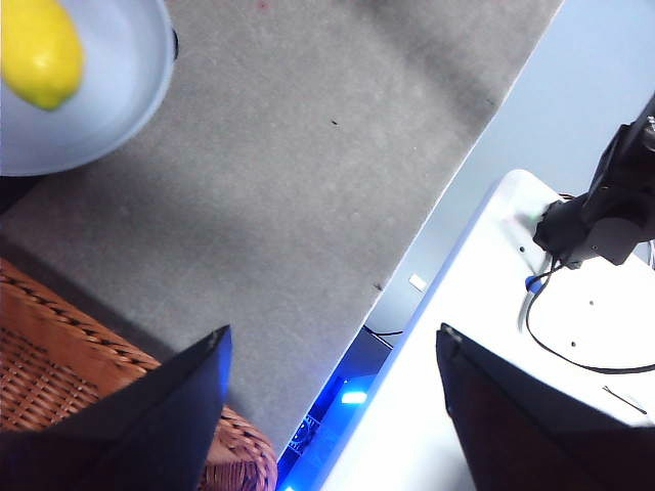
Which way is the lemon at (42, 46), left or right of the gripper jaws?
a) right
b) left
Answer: b
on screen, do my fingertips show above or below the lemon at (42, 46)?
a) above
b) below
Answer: b
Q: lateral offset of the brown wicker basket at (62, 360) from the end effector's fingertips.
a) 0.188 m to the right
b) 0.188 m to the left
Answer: b
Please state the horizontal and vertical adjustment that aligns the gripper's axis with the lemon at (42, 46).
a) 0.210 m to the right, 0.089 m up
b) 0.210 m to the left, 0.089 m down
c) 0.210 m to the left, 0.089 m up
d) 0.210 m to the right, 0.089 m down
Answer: c
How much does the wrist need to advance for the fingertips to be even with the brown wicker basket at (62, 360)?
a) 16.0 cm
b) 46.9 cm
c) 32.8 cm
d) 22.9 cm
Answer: a
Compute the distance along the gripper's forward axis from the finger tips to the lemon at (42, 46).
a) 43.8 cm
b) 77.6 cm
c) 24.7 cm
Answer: c
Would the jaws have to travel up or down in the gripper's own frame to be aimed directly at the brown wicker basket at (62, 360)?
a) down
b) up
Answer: a
